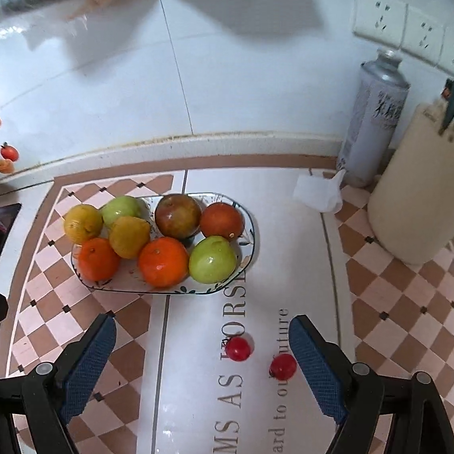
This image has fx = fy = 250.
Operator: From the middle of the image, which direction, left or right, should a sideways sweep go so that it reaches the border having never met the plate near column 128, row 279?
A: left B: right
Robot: B
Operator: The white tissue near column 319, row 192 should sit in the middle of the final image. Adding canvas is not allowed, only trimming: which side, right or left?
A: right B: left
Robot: B
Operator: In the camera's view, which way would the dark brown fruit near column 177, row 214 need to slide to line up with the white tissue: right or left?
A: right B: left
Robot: A
